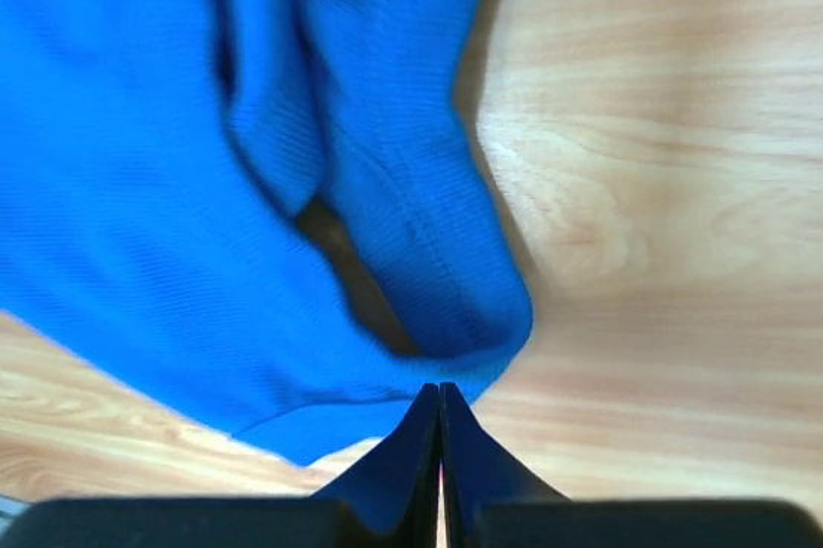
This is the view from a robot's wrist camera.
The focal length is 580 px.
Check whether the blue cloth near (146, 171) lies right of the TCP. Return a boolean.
False
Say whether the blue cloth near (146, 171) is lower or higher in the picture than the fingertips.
Higher.
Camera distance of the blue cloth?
Approx. 15.8 centimetres.
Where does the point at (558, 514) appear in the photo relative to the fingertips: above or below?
Below.
